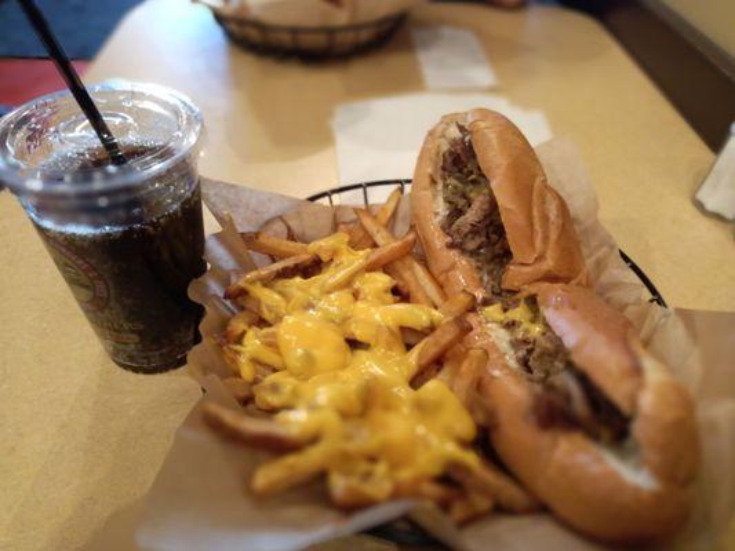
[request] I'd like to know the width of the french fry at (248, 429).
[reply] 0.4 inches.
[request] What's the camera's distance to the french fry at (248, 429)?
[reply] 13.5 inches.
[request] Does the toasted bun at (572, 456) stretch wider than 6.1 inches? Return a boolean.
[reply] False
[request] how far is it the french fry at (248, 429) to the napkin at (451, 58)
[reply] 21.6 inches.
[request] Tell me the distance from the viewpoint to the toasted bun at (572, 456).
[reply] 14.0 inches.
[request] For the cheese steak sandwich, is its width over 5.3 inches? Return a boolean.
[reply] False
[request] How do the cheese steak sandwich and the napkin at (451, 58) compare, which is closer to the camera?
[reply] The cheese steak sandwich.
